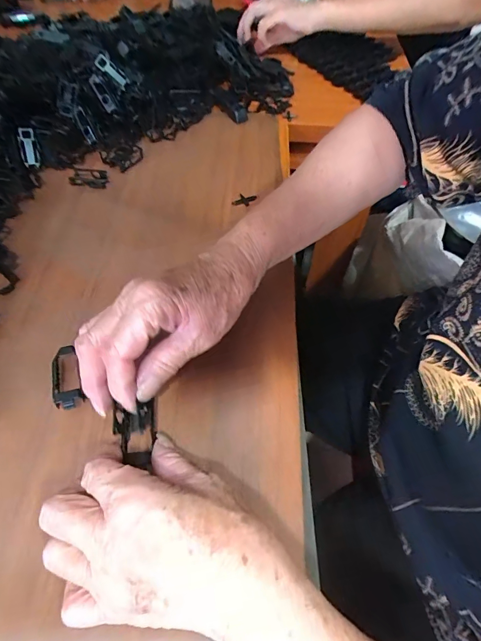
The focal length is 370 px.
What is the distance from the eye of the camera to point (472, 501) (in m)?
0.251

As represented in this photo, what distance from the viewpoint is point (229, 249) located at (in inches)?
10.29

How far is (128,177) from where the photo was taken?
0.416 m

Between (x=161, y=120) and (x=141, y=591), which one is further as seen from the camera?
(x=161, y=120)

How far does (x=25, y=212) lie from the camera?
0.389 meters

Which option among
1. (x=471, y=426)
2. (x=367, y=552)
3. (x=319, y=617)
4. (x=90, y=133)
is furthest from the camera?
(x=90, y=133)

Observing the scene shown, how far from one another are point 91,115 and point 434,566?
548 millimetres

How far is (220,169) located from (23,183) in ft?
0.709

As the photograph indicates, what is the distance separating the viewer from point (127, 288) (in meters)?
0.242

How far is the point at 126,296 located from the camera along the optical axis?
239mm

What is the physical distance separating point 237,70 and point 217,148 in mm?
144

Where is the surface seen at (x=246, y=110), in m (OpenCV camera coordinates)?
(0.007, -0.280, 0.495)

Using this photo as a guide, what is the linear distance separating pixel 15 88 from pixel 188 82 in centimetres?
21.3

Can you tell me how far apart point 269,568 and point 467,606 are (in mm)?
203

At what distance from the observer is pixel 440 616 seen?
28.6 centimetres

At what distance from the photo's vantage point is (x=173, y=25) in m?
0.485

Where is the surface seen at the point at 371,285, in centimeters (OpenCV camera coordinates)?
(24.7, -6.7, 70.0)

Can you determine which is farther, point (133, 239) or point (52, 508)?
point (133, 239)

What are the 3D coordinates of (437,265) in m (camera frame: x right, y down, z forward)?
(0.278, -0.077, 0.523)

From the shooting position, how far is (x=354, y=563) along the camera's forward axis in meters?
0.361

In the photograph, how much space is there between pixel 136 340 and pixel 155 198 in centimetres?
23.9

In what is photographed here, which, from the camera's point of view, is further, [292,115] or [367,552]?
[292,115]

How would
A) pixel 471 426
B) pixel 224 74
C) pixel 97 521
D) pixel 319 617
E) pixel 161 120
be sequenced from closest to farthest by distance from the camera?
pixel 319 617 < pixel 97 521 < pixel 471 426 < pixel 161 120 < pixel 224 74
